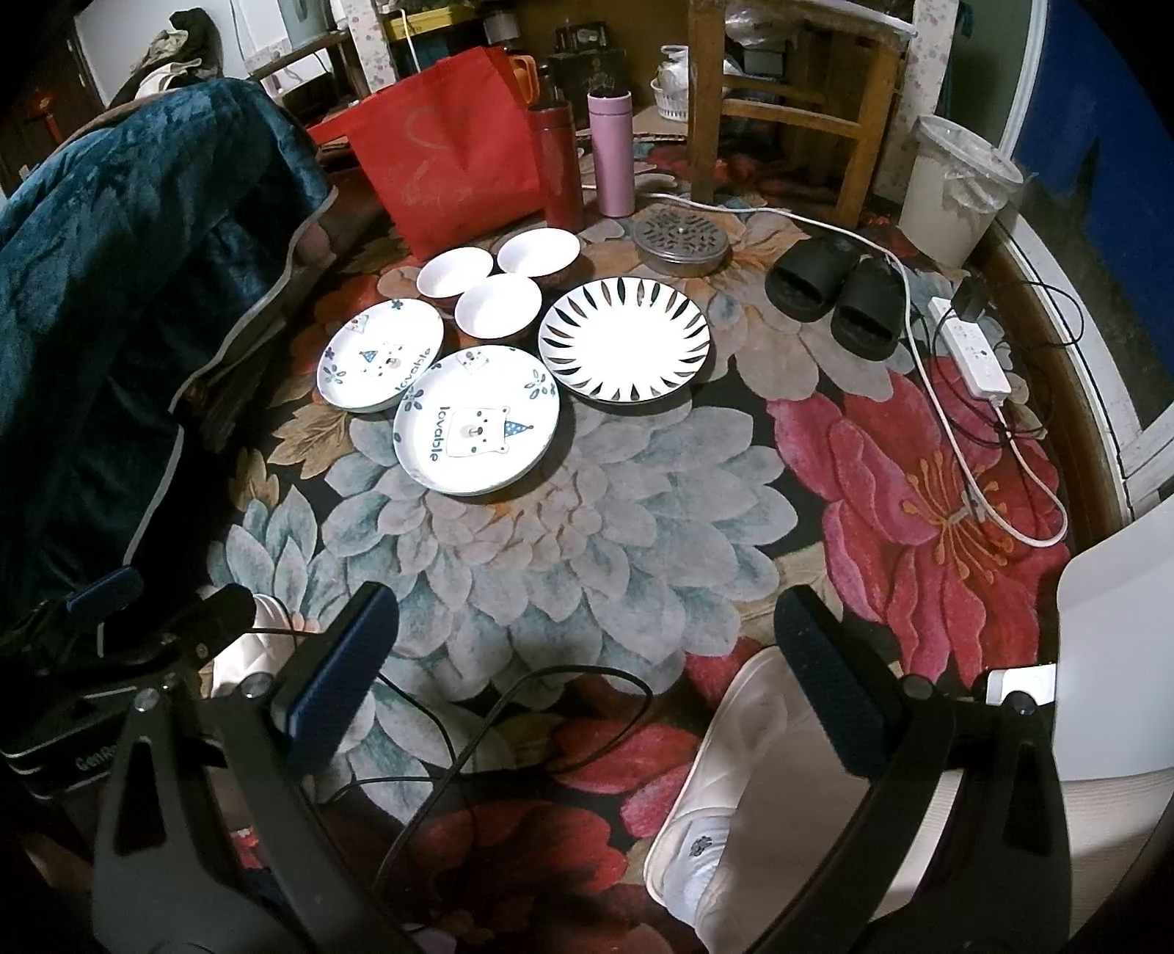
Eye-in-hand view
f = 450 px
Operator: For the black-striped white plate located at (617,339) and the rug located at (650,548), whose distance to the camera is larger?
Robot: The black-striped white plate lies farther out.
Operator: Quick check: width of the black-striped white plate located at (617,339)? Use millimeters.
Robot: About 200 millimeters across.
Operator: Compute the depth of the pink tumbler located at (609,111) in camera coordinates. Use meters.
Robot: Roughly 0.486 meters from the viewpoint.
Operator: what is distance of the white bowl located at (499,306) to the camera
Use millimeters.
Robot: The camera is 547 millimeters from the white bowl located at (499,306).
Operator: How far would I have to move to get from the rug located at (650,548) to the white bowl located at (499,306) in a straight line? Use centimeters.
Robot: About 35.5 centimeters, straight-line.
